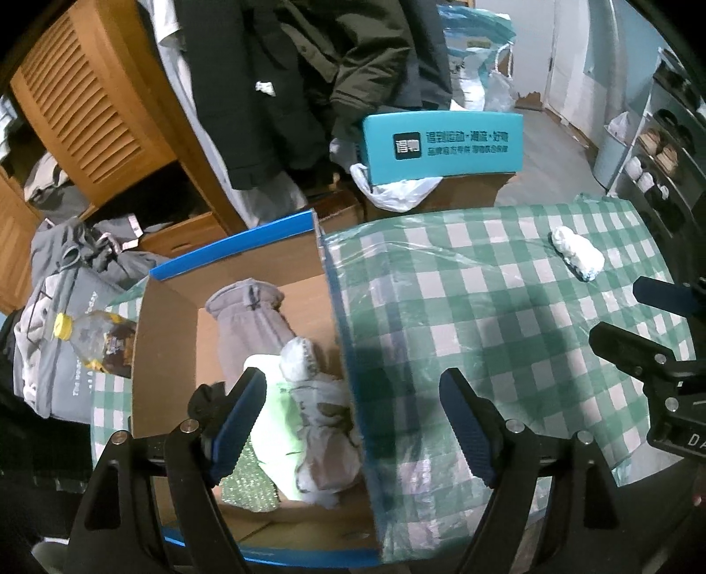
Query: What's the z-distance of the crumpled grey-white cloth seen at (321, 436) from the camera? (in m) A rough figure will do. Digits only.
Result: 0.19
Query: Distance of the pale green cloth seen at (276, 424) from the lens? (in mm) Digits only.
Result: 232
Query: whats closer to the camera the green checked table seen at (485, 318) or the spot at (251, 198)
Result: green checked table seen at (485, 318)
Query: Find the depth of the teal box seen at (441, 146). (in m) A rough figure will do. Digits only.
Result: 0.42
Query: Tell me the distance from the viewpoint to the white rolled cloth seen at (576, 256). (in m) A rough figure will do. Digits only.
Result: 0.28
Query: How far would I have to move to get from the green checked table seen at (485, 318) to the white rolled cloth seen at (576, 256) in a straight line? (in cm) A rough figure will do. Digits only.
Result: 18
